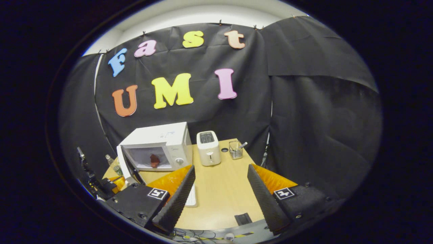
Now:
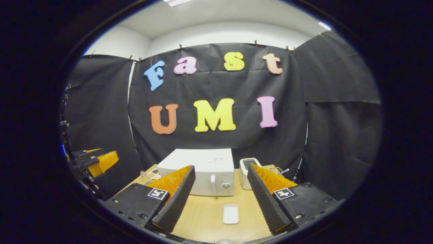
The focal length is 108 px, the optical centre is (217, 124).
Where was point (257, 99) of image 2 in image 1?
[215, 72]
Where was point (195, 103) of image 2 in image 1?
[152, 81]
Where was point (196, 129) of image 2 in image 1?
[155, 106]
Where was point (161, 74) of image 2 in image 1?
[122, 60]
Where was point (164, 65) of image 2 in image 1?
[126, 51]
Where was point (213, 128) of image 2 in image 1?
[171, 103]
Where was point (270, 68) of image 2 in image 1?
[231, 43]
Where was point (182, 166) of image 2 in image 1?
[135, 143]
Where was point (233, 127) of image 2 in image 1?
[191, 100]
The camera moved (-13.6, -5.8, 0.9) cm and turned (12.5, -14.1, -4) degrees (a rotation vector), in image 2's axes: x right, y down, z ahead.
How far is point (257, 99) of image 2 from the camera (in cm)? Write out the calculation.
Same point in image 1: (215, 72)
Lens distortion: too large to triangulate
Depth by eye ≈ 89.5 cm
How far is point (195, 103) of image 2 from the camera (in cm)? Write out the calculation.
Same point in image 1: (152, 81)
Lens distortion: too large to triangulate
Depth by eye ≈ 95.7 cm
